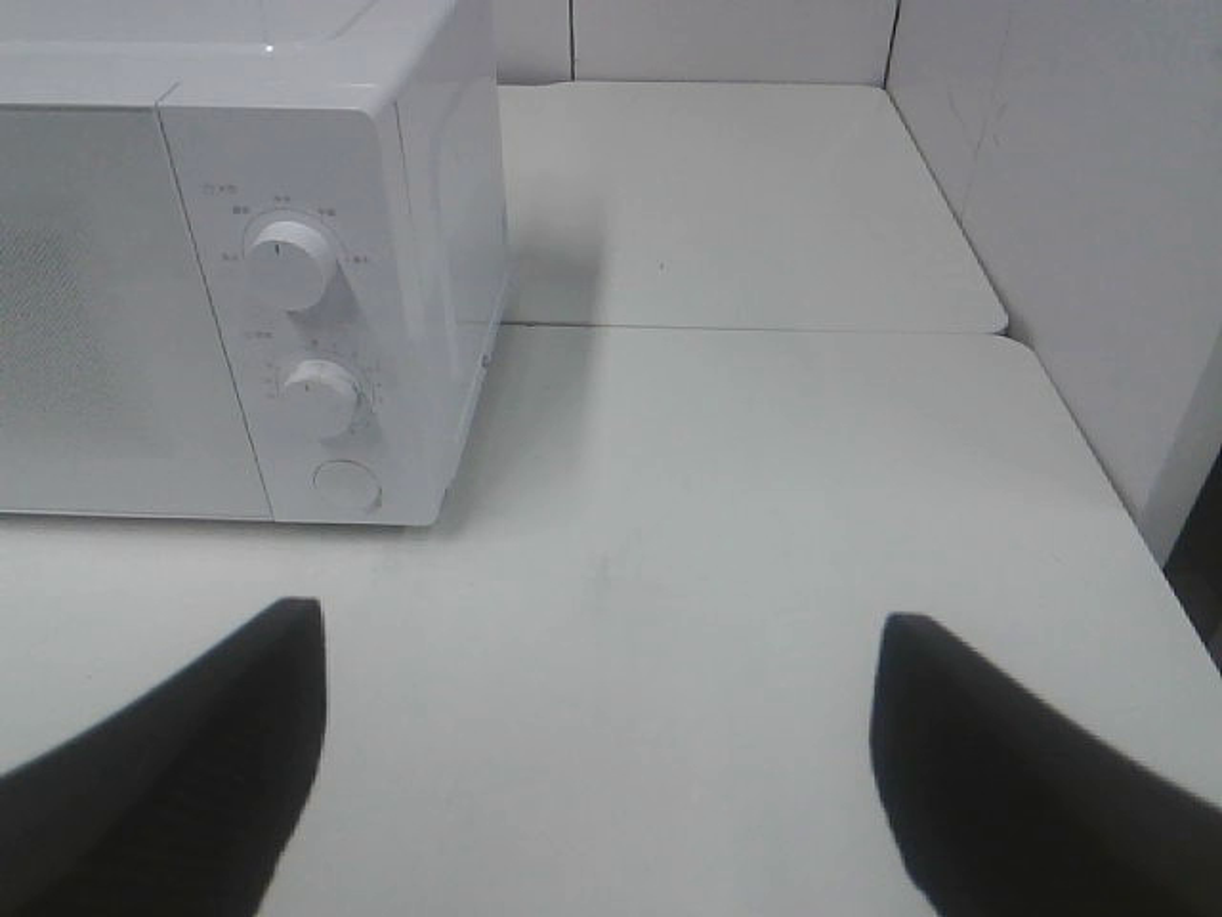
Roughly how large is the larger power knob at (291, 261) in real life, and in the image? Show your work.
Physical span: about 4.0 cm
Endpoints: (270, 304), (309, 225)
Span in the image = sqrt((309 - 270)^2 + (304 - 225)^2) = 88 px
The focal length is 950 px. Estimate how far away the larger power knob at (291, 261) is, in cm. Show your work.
Distance = focal length * physical span / span in the image = 950 * 4.0 / 88 = 43.2 cm
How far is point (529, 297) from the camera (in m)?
0.750
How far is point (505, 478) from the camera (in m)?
0.582
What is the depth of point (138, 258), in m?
0.438
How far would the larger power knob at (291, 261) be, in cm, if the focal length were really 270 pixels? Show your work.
Distance = focal length * physical span / span in the image = 270 * 4.0 / 88 = 12.3 cm
